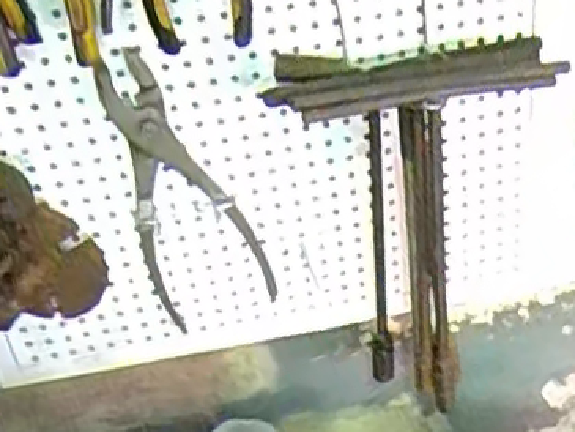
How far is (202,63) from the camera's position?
0.72 m

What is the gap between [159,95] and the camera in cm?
73.9

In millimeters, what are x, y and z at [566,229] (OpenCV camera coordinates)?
(260, 11, 875)

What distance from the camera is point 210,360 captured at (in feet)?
3.00

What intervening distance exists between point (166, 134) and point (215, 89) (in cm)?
5.6

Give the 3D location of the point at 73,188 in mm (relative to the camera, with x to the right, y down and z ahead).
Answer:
(-165, -20, 780)

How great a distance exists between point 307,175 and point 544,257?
10.37 inches

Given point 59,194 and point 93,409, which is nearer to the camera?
point 59,194

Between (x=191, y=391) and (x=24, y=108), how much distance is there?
0.34m

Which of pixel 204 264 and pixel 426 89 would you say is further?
pixel 204 264

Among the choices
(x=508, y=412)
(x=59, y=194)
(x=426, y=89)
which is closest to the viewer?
(x=426, y=89)

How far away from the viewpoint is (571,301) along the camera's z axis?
955mm

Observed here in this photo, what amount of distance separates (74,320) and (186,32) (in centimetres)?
26.4

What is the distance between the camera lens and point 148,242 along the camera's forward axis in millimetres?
792

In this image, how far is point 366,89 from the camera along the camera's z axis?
0.70 meters

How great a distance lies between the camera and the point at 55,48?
28.66 inches

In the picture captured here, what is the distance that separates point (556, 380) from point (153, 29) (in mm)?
580

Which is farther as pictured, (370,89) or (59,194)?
(59,194)

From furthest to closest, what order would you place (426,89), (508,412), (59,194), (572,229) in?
(508,412) > (572,229) > (59,194) > (426,89)

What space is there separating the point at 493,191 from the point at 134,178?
30.1 cm

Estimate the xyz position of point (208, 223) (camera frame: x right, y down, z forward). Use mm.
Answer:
(-63, 7, 801)

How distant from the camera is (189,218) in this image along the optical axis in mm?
794

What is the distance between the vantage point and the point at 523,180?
0.83 m
